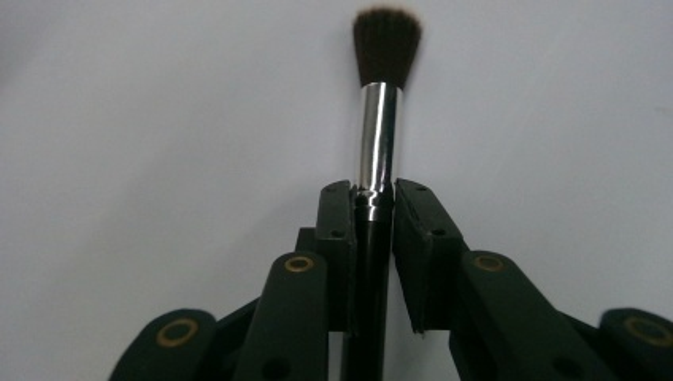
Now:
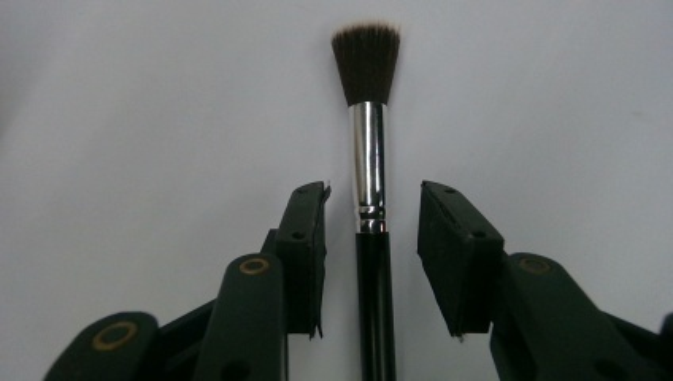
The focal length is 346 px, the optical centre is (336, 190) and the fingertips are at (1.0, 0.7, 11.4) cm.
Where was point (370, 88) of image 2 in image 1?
[386, 66]
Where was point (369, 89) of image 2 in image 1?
[385, 67]
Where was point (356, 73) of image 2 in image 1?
[373, 48]
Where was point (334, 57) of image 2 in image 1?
[353, 45]
